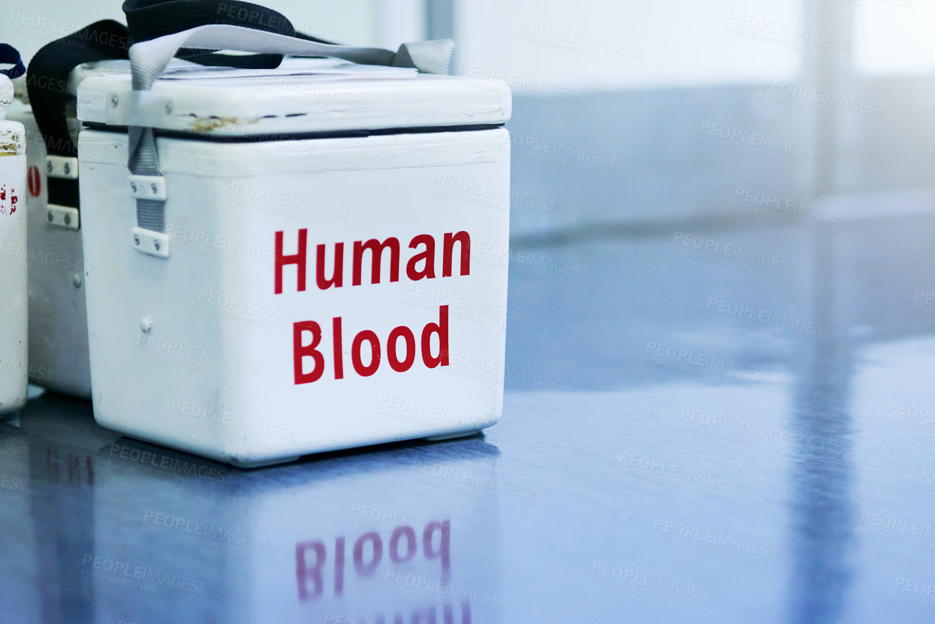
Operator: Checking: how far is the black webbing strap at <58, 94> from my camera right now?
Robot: 1.29 metres
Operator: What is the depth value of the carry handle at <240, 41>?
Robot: 1.26 metres
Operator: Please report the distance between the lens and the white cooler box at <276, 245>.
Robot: 1.15 metres
